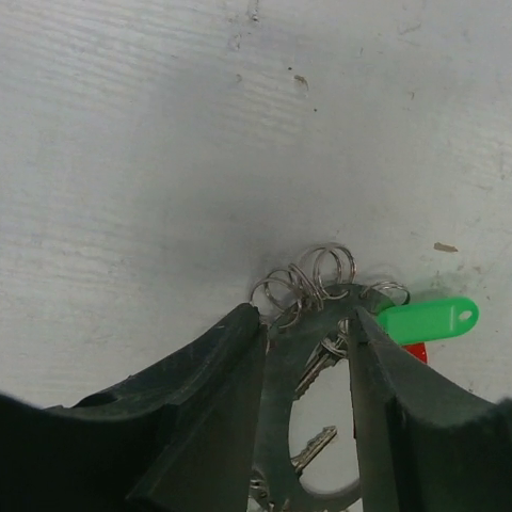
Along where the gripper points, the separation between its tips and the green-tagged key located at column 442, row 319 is 3.2 centimeters.
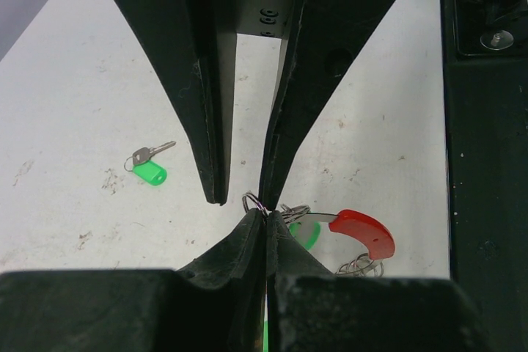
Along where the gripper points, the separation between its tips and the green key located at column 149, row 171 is 14.7 centimeters.
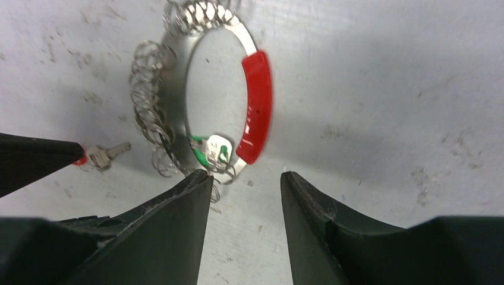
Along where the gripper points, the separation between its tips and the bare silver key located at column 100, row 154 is 6.6 centimeters.
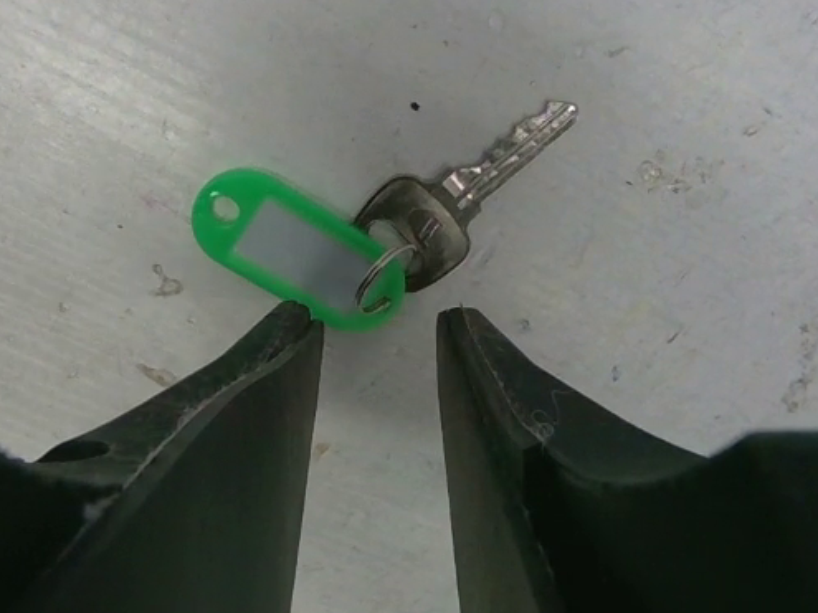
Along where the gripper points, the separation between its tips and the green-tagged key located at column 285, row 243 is 1.4 centimeters.
